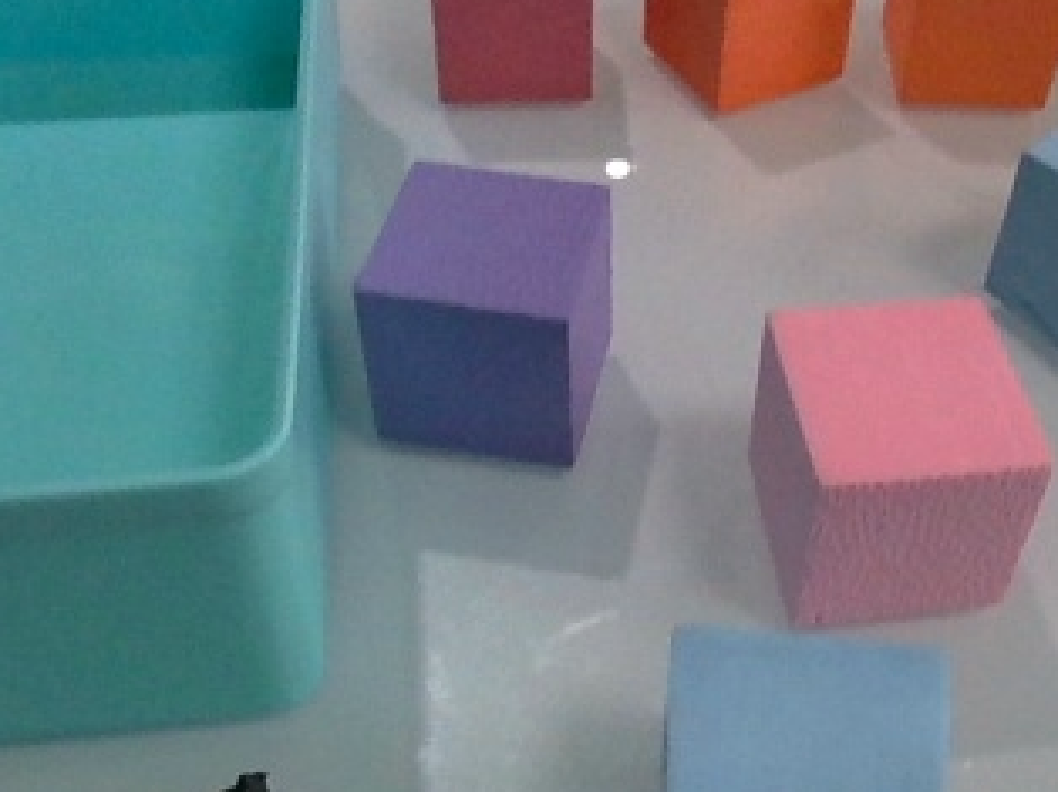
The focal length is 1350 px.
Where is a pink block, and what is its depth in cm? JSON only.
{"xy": [894, 429], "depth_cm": 32.4}
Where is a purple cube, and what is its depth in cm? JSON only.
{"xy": [483, 291], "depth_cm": 34.9}
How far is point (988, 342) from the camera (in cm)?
34.6
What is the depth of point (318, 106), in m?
0.36
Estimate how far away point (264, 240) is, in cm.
45.3
